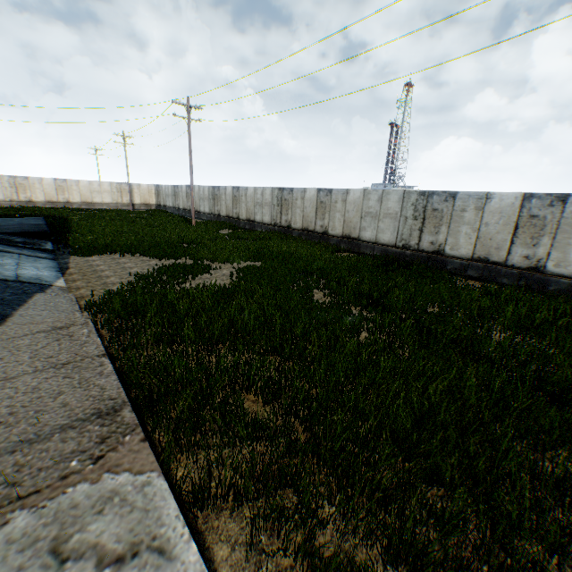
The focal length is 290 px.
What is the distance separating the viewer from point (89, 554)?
2.04 metres

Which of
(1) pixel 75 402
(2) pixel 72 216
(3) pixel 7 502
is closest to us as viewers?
(3) pixel 7 502

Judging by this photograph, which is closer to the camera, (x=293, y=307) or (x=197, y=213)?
(x=293, y=307)

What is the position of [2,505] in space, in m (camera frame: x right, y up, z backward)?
(-2.30, -1.78, -2.32)

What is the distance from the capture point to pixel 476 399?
456 cm

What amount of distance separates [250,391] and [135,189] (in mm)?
45783

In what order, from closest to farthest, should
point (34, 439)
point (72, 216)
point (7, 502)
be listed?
point (7, 502), point (34, 439), point (72, 216)

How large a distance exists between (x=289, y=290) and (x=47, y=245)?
42.8 feet

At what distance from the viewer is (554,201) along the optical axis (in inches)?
412

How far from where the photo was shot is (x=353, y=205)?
55.9 ft

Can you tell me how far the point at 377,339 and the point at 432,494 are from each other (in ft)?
9.48

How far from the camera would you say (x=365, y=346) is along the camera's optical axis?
20.1ft

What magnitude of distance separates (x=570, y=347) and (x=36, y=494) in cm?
960

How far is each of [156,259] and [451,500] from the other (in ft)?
44.7

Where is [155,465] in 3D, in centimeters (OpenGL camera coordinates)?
(-124, -171, -273)

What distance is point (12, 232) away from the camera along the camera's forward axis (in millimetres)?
14695

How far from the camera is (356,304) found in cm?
856

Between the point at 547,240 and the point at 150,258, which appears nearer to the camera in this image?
the point at 547,240

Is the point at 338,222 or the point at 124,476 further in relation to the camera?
the point at 338,222

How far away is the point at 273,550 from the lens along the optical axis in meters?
2.69

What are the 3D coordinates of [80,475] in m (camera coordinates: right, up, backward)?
(-1.86, -1.72, -2.60)

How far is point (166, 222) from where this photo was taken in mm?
26031

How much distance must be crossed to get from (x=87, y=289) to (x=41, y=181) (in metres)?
37.4
